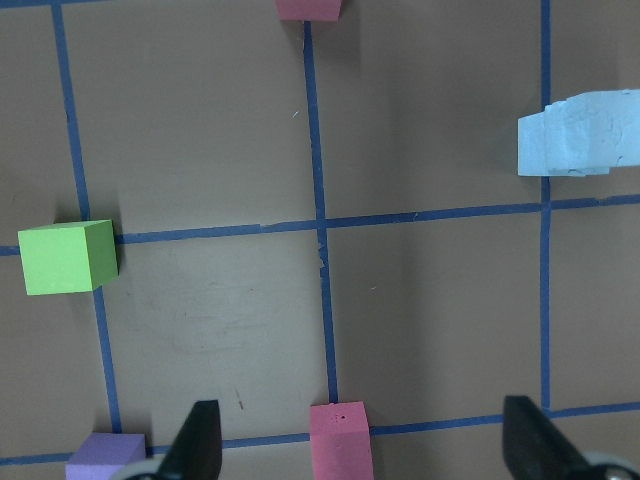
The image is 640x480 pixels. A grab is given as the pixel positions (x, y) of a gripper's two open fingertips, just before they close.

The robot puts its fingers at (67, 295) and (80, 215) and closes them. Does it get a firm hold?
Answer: Yes

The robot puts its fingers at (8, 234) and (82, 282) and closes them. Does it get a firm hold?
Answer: No

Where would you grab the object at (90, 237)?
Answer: [[65, 209], [79, 300]]

